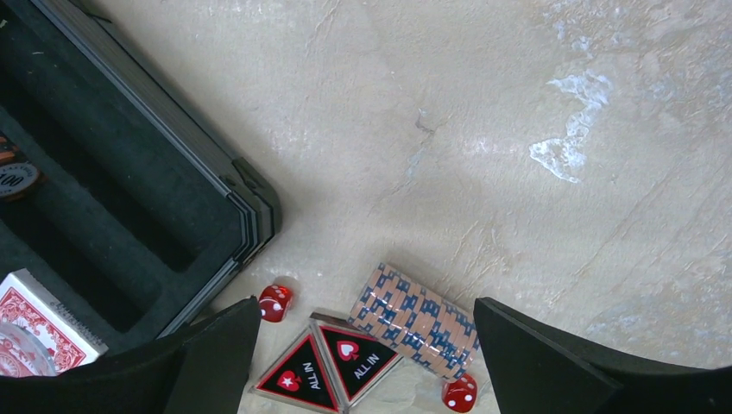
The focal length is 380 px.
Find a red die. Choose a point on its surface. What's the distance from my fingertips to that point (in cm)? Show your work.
Where the fingertips would meet: at (366, 304), depth ~ 14.6 cm
Red die: at (275, 297), depth ~ 23.4 cm
Forward = object depth - fingertip depth = 23.4 - 14.6 = 8.8 cm
Right of the fingertips ~ -5.8 cm
Down from the fingertips ~ 1.8 cm
Straight-line distance = sqrt(forward**2 + right**2 + down**2) = sqrt(8.8**2 + (-5.8)**2 + 1.8**2) = 10.7 cm
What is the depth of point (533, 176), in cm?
21.3
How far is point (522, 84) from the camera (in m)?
0.206
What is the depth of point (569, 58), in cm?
20.0
